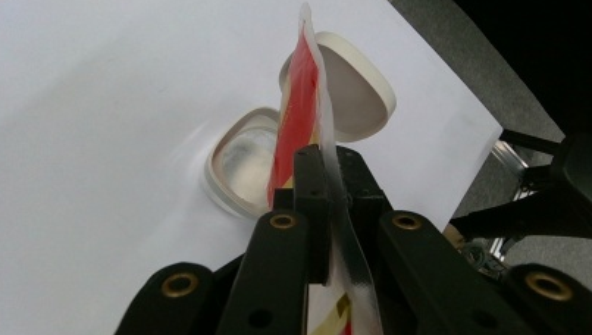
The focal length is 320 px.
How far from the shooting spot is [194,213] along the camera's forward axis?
0.31 m

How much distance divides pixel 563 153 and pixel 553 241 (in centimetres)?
126.3

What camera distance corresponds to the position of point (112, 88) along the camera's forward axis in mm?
296

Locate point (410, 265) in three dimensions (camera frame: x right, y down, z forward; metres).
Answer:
(0.022, 0.019, 0.061)

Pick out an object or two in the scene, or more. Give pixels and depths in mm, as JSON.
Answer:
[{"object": "small white container", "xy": [246, 163], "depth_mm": 329}]

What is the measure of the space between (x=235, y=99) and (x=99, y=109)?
0.13 meters

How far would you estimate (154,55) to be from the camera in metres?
0.31

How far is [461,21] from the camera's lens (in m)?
1.35

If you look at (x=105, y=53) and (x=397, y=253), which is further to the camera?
(x=105, y=53)

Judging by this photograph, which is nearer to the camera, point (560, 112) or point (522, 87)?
point (560, 112)

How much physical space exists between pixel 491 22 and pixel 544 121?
0.66m

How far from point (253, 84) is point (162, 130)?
0.11 m

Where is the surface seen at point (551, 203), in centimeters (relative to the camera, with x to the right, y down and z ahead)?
(34.3, 4.8, 42.8)

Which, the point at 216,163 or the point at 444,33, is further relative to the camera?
the point at 444,33

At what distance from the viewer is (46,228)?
0.26m

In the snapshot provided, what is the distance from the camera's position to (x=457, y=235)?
19.19 inches

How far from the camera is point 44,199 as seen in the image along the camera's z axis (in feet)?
0.88

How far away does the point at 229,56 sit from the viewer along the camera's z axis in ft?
1.11
